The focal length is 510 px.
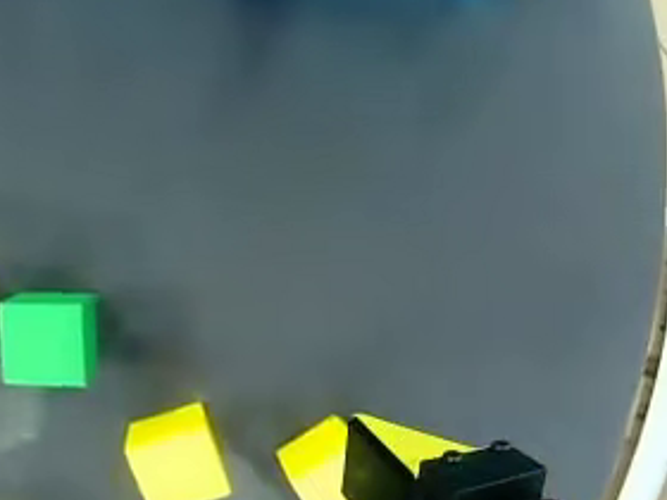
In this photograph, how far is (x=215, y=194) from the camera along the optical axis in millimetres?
183

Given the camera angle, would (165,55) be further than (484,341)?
No

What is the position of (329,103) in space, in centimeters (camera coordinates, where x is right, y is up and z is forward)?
(0.0, 5.7, 19.5)

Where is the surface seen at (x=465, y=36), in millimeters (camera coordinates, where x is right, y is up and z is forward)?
(66, 94, 212)

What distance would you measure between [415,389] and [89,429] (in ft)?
0.439

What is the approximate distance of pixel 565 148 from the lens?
8.96 inches

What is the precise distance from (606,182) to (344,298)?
15.6cm

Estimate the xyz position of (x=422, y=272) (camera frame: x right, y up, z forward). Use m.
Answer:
(0.037, -0.009, 0.206)

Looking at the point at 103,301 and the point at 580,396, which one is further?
the point at 580,396

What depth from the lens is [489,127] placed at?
215 mm

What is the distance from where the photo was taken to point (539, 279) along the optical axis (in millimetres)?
223

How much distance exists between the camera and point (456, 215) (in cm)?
21.0

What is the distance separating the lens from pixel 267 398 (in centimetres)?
19.0

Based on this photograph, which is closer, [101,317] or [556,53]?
[101,317]

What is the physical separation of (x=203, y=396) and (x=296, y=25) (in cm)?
15.3

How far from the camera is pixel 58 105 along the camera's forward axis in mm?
167

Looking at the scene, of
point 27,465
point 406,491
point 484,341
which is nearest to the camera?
point 406,491

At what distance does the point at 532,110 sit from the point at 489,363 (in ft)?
0.380

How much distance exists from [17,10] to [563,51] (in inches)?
10.15

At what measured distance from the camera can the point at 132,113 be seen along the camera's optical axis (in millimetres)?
175

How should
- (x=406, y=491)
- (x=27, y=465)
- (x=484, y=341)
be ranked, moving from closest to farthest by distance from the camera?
1. (x=406, y=491)
2. (x=27, y=465)
3. (x=484, y=341)

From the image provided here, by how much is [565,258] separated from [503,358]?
5.7 cm

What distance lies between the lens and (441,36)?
0.683 feet
